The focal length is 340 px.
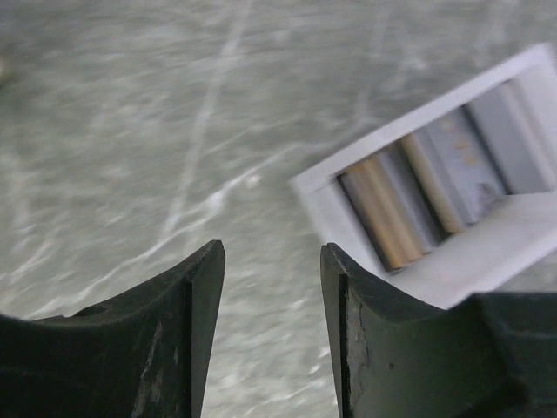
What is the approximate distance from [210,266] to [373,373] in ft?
0.256

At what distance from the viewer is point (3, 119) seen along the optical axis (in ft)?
0.816

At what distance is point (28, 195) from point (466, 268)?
318 mm

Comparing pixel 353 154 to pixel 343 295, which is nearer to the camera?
pixel 343 295

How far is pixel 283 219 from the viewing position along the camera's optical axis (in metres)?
0.273

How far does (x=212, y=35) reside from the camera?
27.0cm

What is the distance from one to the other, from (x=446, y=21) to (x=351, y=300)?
12.10 inches

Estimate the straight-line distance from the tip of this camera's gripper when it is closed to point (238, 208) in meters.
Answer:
0.125

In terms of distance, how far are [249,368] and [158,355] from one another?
0.214 metres

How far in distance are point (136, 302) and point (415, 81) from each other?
0.941ft

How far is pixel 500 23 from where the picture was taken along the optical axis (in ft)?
0.994

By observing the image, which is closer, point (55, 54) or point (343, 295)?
point (343, 295)

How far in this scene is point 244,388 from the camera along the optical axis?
26.5 cm

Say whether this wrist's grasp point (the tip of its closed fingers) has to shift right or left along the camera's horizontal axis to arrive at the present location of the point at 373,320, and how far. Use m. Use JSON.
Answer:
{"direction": "right", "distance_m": 0.020}

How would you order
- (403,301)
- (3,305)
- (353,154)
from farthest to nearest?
(3,305) > (353,154) > (403,301)

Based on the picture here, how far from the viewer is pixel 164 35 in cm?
26.5

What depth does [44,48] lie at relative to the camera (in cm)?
25.4

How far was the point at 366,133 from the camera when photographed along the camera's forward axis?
0.284 metres

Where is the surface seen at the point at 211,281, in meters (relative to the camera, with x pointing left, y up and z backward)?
(0.027, -0.028, -0.126)

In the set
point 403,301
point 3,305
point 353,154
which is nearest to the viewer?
point 403,301

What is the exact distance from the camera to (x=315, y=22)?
0.281 metres

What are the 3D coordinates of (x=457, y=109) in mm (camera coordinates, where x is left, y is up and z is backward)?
(-141, 80, -279)

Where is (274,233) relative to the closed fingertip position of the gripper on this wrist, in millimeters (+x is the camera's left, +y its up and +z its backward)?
(5, -5, -123)

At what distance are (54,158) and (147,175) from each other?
0.224ft

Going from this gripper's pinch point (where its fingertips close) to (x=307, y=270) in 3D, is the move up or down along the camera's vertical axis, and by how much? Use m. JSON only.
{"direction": "down", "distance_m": 0.034}

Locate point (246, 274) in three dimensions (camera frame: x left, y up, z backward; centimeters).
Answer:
(3.0, -5.3, -26.8)

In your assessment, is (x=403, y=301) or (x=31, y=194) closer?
(x=403, y=301)
